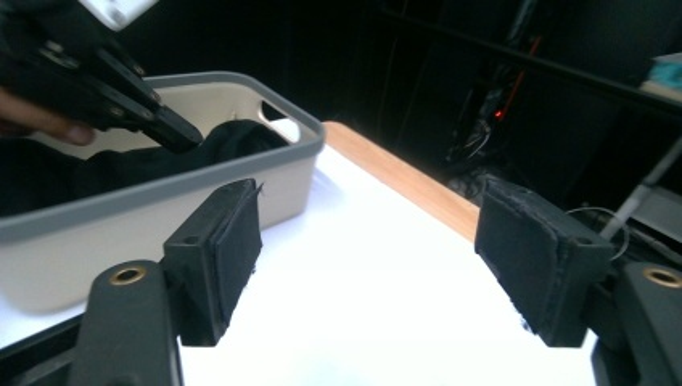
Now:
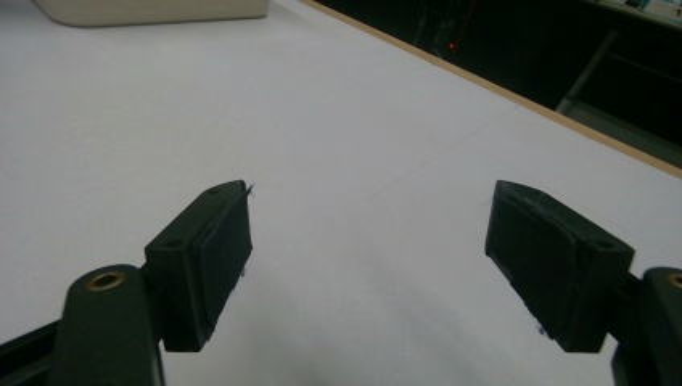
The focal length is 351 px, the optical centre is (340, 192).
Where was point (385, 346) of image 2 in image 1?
out of view
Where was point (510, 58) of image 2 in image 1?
[569, 135]
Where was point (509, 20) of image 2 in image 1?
[566, 94]
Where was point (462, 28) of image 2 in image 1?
[510, 96]
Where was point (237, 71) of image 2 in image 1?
out of view
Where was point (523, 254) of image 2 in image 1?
on the gripper
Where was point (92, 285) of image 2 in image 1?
on the gripper
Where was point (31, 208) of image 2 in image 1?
out of view
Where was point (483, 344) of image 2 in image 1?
out of view
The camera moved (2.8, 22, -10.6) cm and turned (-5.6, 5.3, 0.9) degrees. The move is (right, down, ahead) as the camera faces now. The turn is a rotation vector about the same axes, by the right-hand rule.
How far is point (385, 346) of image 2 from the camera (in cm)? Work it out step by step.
Same point in image 1: out of view, so can't triangulate
Estimated depth ≈ 14.9 cm
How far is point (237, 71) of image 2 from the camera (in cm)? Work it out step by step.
Same point in image 1: out of view, so can't triangulate
Estimated depth ≈ 32.6 cm
